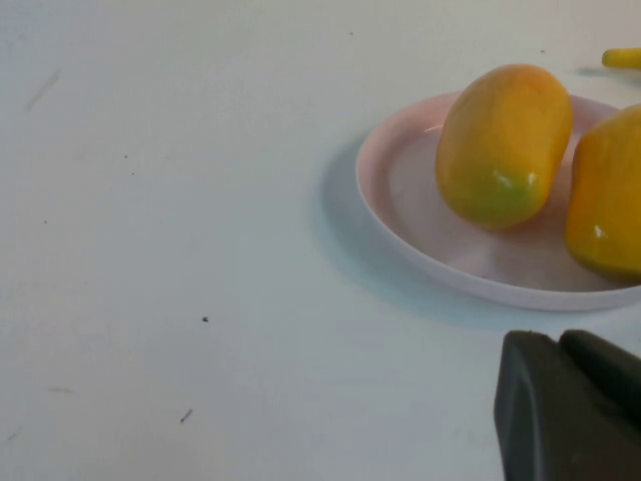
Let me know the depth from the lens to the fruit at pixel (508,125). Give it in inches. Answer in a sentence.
The camera is separated from the fruit at pixel (508,125) by 11.4 in.
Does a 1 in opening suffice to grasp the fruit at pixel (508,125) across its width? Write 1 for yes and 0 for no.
0
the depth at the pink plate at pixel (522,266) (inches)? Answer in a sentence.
The distance from the camera to the pink plate at pixel (522,266) is 12.1 in.
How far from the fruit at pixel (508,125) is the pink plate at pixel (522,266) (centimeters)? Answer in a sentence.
The pink plate at pixel (522,266) and the fruit at pixel (508,125) sit about 7.0 cm from each other.
